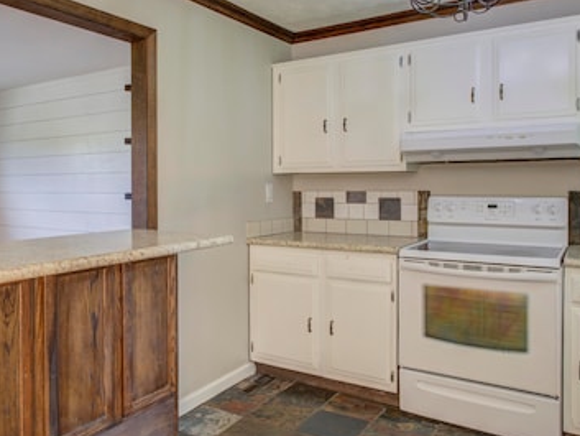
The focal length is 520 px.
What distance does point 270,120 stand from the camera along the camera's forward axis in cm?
356

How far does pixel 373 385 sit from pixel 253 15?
236 cm

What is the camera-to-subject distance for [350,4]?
315 centimetres

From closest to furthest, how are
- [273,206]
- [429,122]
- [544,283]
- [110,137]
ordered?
[544,283]
[429,122]
[273,206]
[110,137]

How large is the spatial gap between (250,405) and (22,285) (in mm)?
1648

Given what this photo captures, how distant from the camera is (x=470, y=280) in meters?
2.67

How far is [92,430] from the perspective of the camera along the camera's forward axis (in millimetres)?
2021

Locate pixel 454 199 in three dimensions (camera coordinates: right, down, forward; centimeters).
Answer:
(98, -12, 322)

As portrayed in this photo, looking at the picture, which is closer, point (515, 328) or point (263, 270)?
point (515, 328)

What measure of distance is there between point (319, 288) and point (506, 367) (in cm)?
105

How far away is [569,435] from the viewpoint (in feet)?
8.45

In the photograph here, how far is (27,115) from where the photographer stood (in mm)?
5253

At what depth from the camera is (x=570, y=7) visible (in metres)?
2.94

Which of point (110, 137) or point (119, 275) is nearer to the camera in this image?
point (119, 275)

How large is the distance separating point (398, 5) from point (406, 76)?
1.63ft

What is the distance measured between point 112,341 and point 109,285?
9.2 inches

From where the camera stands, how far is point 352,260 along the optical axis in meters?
3.04

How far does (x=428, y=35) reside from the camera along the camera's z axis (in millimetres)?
3295

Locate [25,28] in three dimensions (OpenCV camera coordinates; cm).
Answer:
(-178, -127, 329)

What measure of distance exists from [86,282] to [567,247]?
2.46m

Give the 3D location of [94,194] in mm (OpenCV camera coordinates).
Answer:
(-1858, -222, 4767)

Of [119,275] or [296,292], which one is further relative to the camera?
[296,292]

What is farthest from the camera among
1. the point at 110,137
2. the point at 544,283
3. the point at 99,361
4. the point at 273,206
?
the point at 110,137
